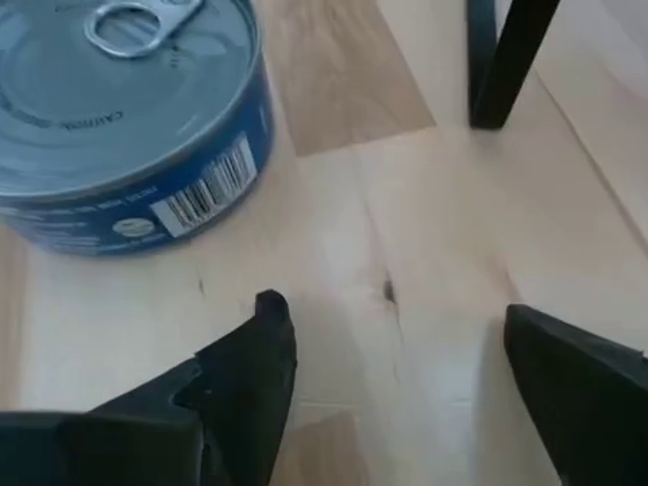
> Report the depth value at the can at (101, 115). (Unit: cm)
9.9 centimeters.
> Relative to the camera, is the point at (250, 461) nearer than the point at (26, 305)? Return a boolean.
True
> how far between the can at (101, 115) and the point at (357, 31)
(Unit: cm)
9.6 centimeters.
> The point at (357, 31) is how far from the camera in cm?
15.7 centimeters.
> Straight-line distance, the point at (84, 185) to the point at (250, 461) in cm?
6.1 centimeters.
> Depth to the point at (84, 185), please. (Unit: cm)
9.1 centimeters.
